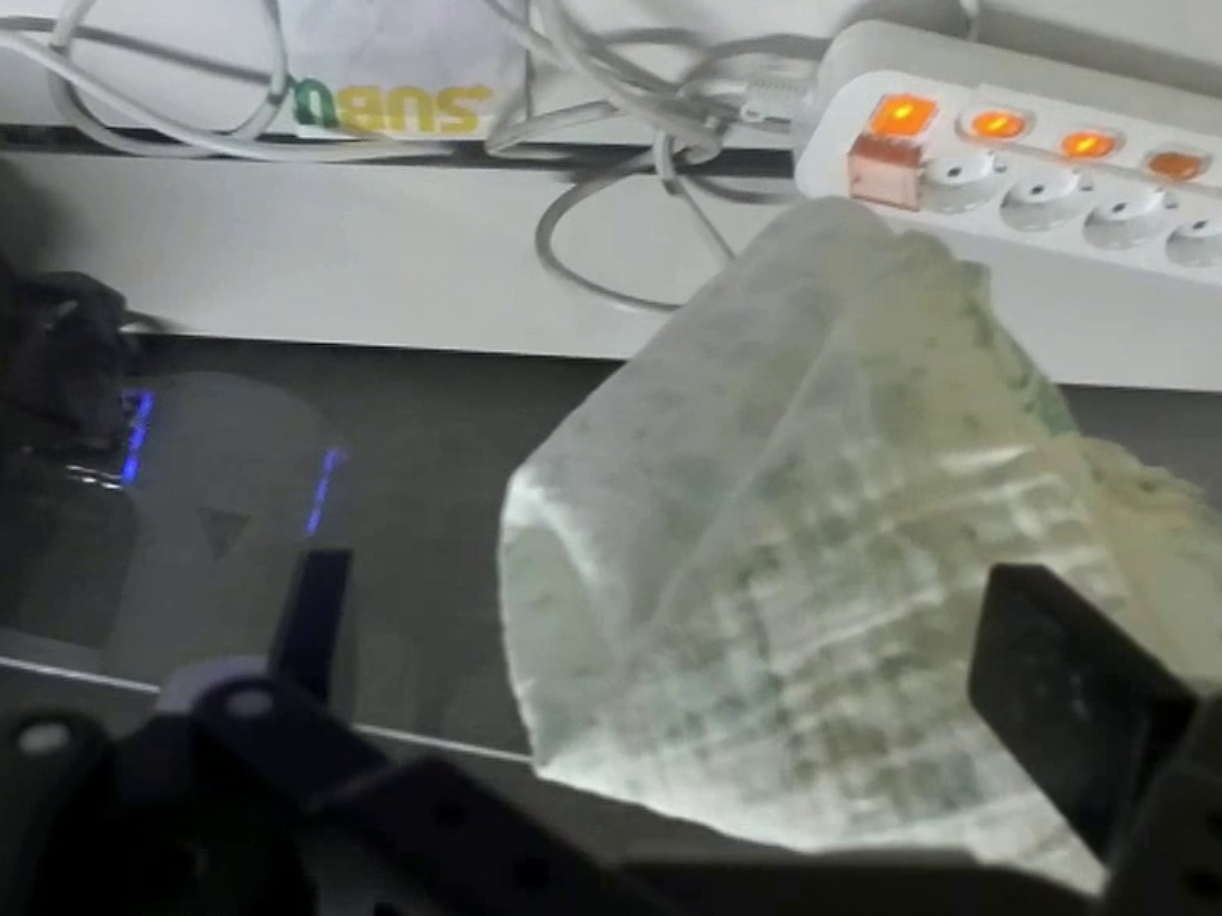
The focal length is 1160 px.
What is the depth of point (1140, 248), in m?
0.554
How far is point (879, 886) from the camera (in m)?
0.093
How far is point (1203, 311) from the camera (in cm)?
63.9
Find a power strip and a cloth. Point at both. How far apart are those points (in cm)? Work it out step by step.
Power strip: at (1027, 150), depth ~ 51.4 cm
Cloth: at (774, 502), depth ~ 21.9 cm
Offset across the image ~ 24.3 cm
Depth offset = 51.4 - 21.9 = 29.5 cm
Total distance = sqrt(offset across the image**2 + depth offset**2) = sqrt(24.3**2 + 29.5**2) = 38.2 cm
